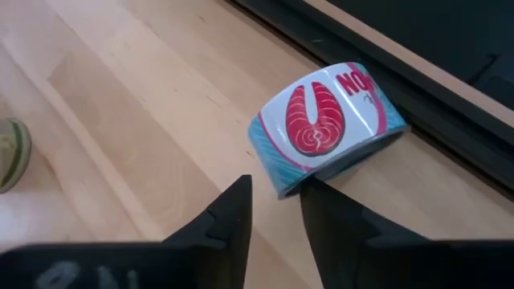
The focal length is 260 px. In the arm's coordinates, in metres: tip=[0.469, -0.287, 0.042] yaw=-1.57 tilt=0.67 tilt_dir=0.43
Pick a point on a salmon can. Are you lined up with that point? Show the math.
Salmon can: pixel (329, 127)
Spot straight below the gripper: (281, 188)
Offset right in the image ≈ 0.022 m
Offset up in the image ≈ 0.019 m
Image right, in the arm's axes = (cos(yaw), sin(yaw)) = (cos(-1.57), sin(-1.57)) = (0.001, -1.000)
Image up, in the arm's axes = (-sin(yaw), cos(yaw)) = (1.000, 0.001)
Move = offset right · image right + offset up · image up = 0.022 · (0.001, -1.000) + 0.019 · (1.000, 0.001) = (0.019, -0.022) m
Target = tip + move = (0.469, -0.287) + (0.019, -0.022) = (0.488, -0.309) m
Distance to move = √(0.019² + (-0.022)²) = 0.029 m
Lined up (within 0.02 m)? 0.029 ≥ 0.02, so no
